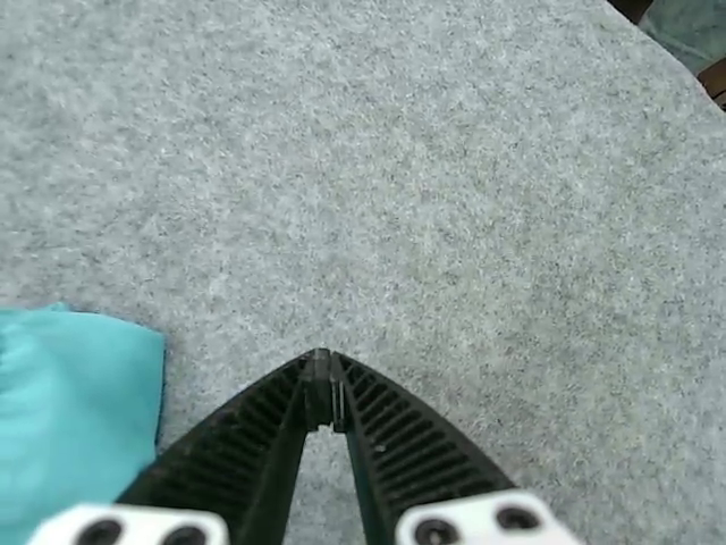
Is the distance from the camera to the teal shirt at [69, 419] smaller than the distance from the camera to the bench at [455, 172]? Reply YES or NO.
YES
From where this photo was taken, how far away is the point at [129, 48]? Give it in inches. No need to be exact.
Around 7 in
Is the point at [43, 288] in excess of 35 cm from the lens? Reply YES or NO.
NO
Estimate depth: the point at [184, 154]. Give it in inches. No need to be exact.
Around 7 in
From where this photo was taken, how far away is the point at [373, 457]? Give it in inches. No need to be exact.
Around 4 in
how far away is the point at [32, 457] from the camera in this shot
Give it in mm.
Around 113 mm
